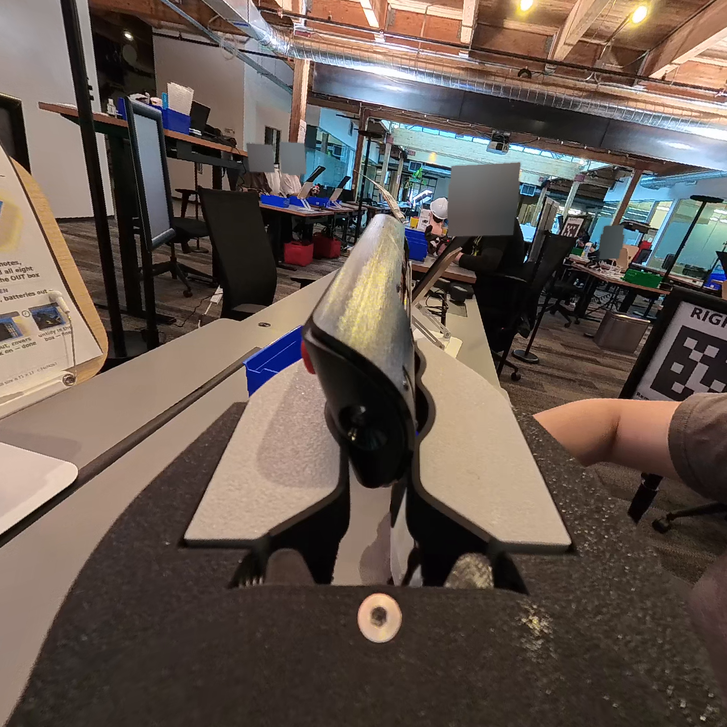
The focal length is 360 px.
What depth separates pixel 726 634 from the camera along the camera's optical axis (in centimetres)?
30.8

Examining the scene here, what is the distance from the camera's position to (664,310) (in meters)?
0.725

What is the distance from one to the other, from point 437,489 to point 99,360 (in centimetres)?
47.7

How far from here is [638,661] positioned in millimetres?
46

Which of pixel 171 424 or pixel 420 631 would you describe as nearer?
pixel 420 631

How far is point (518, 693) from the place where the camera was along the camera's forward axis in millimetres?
42

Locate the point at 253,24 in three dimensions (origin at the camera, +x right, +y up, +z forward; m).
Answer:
(-1.342, 4.224, 4.615)

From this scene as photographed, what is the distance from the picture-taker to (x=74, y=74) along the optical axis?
4.951 feet

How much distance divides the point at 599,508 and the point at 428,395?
46 mm

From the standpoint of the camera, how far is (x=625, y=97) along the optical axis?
4.486 metres

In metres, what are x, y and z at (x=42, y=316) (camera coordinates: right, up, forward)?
(-0.318, 0.047, 0.380)

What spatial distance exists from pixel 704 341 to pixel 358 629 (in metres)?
0.918

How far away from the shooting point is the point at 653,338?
2.461 ft

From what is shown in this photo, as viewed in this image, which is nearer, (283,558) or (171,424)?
(283,558)

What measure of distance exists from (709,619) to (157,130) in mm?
1379

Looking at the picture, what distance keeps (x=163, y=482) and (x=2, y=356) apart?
1.282ft

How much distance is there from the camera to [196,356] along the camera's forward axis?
2.504 feet

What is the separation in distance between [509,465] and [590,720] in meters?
0.041

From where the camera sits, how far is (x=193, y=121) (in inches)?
97.61

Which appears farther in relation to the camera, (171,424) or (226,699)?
(171,424)

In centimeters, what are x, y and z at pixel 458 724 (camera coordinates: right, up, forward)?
(1.1, -4.1, 4.0)
